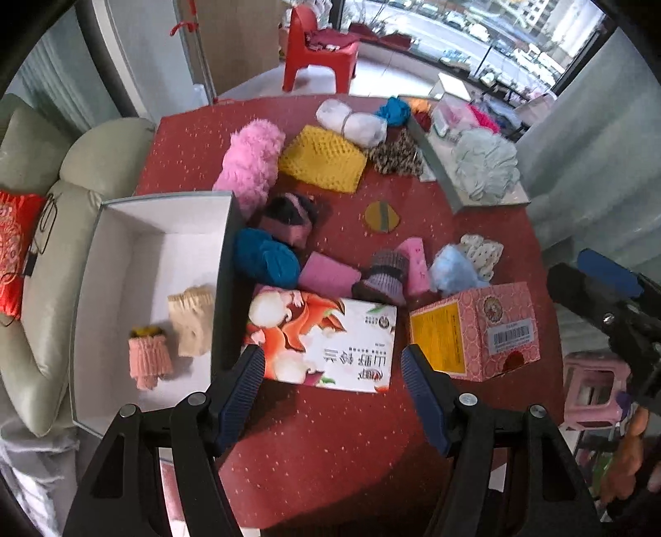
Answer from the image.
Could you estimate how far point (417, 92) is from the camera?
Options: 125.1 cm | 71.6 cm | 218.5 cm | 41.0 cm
125.1 cm
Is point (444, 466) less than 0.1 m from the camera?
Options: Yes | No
No
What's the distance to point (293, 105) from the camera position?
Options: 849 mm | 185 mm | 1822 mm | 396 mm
396 mm
